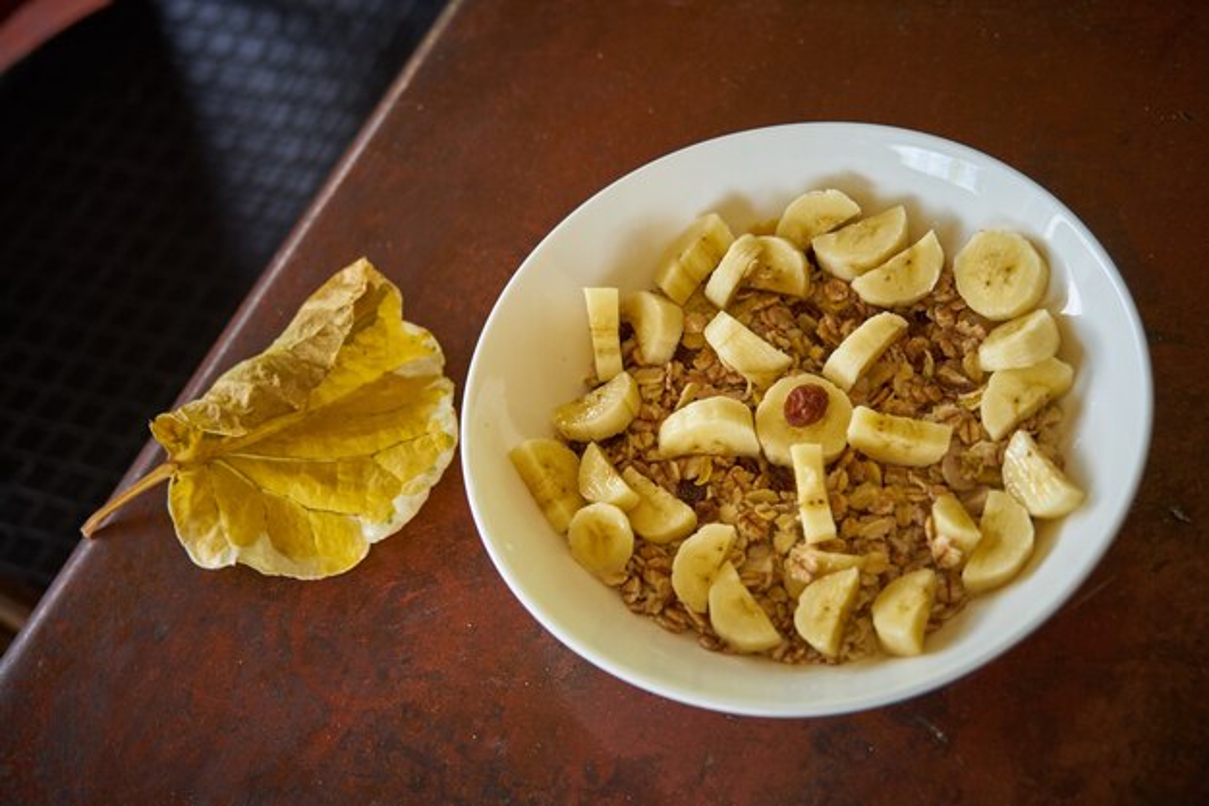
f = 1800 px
The leaf stem width, in mm? Return JSON.
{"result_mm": 4}
width of the bowl rim, in mm? Return JSON.
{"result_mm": 200}
The leaf stem: how long, in mm? Return JSON.
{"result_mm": 42}
I'd like the real length of the banana slice @ x=999, y=544, please. Measure in mm. Return JSON.
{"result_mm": 30}
